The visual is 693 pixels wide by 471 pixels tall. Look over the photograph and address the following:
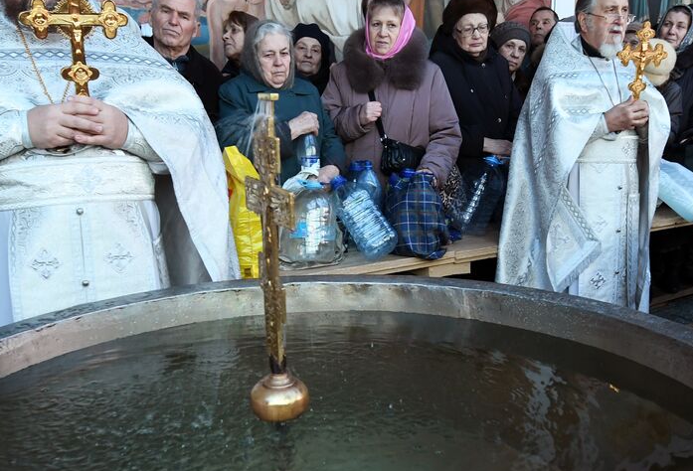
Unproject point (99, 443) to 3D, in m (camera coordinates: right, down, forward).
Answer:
(-0.39, 0.33, 1.17)

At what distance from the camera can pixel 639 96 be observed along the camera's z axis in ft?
11.7

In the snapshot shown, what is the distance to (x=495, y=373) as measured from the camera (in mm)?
1387

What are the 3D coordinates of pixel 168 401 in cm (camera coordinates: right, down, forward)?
(-31, 29, 130)

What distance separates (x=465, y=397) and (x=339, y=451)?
0.28m

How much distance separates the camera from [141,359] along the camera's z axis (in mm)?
1468

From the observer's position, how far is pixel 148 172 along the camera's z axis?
7.83 ft

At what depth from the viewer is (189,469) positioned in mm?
1095

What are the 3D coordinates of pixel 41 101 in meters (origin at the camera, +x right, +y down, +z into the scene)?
(-0.94, -0.41, 2.33)

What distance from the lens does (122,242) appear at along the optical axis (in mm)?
2285

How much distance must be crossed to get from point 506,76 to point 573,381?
3.64m

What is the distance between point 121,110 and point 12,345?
1.06 meters

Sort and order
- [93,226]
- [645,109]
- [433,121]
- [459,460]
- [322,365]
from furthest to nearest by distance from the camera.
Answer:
[433,121], [645,109], [93,226], [322,365], [459,460]

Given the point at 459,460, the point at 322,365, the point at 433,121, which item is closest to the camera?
the point at 459,460

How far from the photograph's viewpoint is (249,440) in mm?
1181

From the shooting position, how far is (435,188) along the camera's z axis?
12.7 ft

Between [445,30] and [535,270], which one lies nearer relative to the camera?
[535,270]

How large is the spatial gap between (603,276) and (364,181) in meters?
1.32

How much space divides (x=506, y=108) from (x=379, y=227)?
4.74 feet

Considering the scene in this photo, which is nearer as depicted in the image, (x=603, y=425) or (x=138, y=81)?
(x=603, y=425)

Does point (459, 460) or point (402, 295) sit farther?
point (402, 295)

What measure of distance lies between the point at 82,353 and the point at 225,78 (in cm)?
331

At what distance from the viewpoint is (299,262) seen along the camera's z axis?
348 cm
